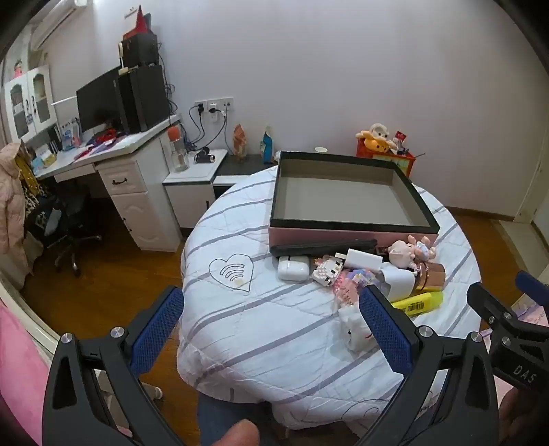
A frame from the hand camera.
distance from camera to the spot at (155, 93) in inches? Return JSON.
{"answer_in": 35.1}
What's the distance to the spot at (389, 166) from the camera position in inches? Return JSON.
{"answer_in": 17.2}
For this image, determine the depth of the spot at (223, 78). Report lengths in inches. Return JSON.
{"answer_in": 39.5}
